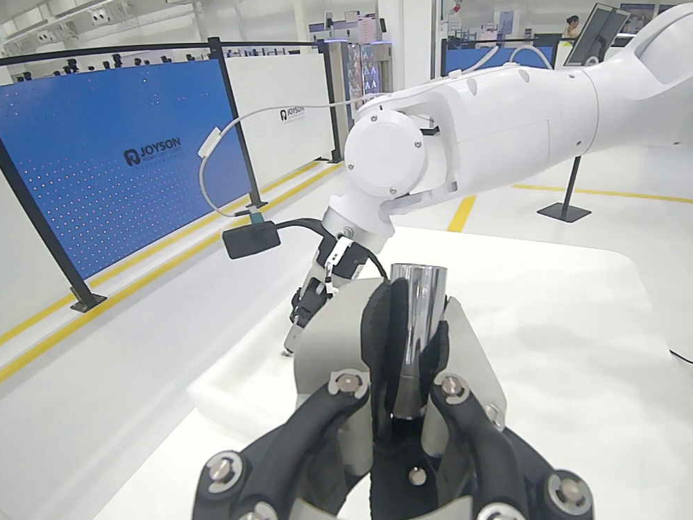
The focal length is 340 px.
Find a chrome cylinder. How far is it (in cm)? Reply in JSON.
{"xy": [424, 281], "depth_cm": 11.2}
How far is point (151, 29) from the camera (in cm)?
475.1
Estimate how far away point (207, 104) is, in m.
2.227
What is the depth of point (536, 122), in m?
0.298
